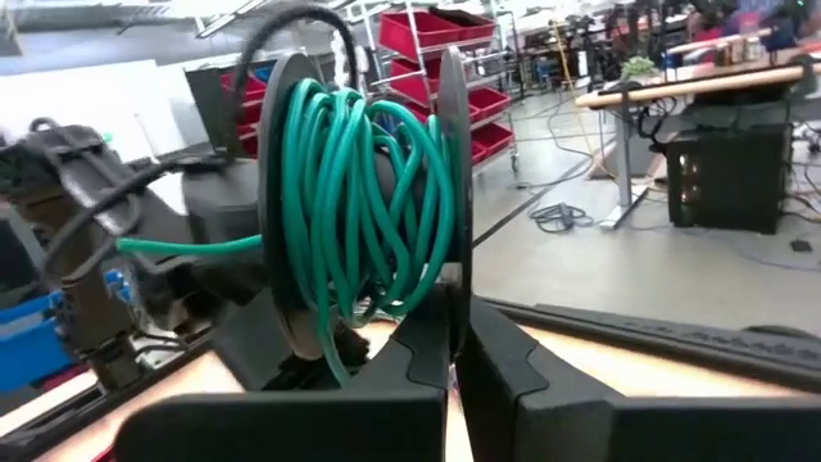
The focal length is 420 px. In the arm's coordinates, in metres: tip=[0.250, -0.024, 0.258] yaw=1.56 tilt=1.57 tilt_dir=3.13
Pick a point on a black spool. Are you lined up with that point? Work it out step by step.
Black spool: pixel (457, 154)
Going straight down, the gripper lands at: (452, 303)
Offset right in the image ≈ 0.011 m
Offset up in the image ≈ -0.010 m (measured parallel to the ground, though from here the point appears above the landing spot)
Image right, in the arm's axes = (cos(yaw), sin(yaw)) = (cos(1.56), sin(1.56)) = (0.011, 1.000)
Image up, in the arm's axes = (-sin(yaw), cos(yaw)) = (-1.000, 0.011)
Move = offset right * image right + offset up * image up = 0.011 * (0.011, 1.000) + (-0.010) * (-1.000, 0.011) = (0.010, 0.011) m
New position = tip + move = (0.250, -0.024) + (0.010, 0.011) = (0.260, -0.013) m
Distance to move = sqrt(0.010^2 + 0.011^2) = 0.015 m
Lined up (within 0.02 m)? 0.015 < 0.02, so yes
